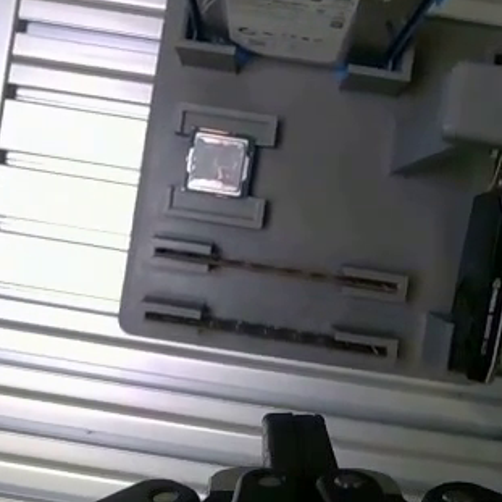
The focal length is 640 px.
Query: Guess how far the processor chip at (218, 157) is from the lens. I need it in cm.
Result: 35.9 cm.
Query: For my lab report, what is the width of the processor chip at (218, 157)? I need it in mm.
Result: 34 mm.
